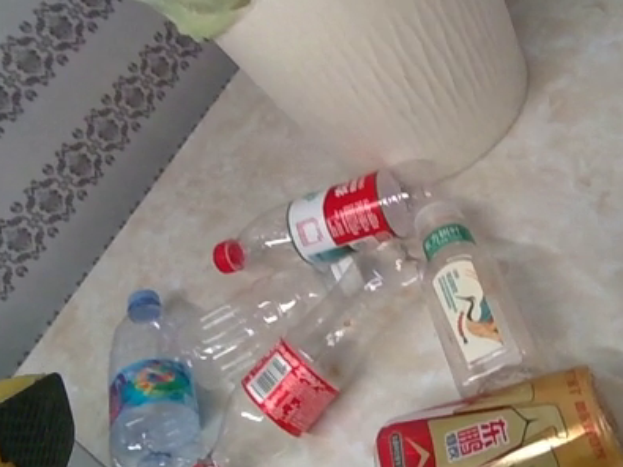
[request] With image rows numbered from the top starting at zero, is the row number of the green collar smaller than that of the gold-and-red bottle near (497,450)?
[reply] yes
[request] If something struck the green collar on its right as seen in the photo, would the green collar move toward the middle or the edge of the frame?
[reply] the middle
[request] If the camera pans right, will the green collar drift toward the middle of the frame?
[reply] yes
